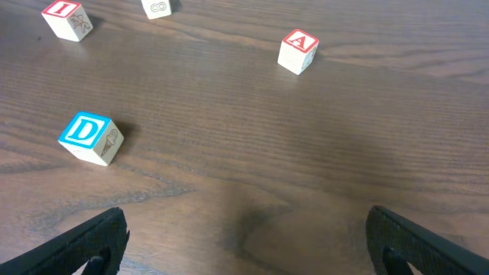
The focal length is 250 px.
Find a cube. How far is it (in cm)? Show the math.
Position in the image: (90, 137)
Edges: (78, 157), (108, 117)
Size in pixels = sqrt((108 - 78)^2 + (157 - 117)^2) = 50 px
Real size: about 4.1 cm
Depth = focal length * real size / size in pixels = 250 * 4.1 / 50 = 20.5 cm
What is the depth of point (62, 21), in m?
0.267
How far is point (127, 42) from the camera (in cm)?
29.0
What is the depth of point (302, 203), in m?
0.202
